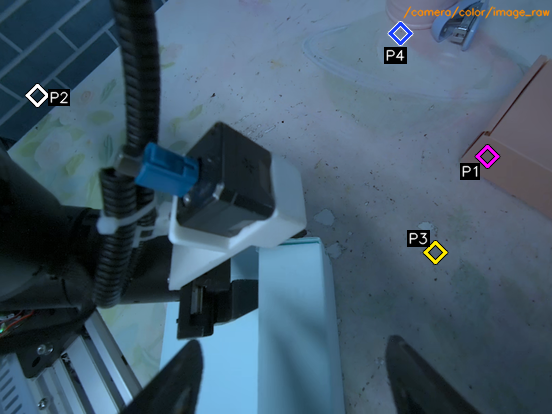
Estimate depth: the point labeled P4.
Somewhere near 12.3 inches.
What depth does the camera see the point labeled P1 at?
Estimated at 8.2 inches.
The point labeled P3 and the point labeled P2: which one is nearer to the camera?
I'd say the point labeled P3.
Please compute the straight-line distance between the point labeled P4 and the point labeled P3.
10.9 inches
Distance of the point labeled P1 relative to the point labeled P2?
It comes to 27.4 inches.
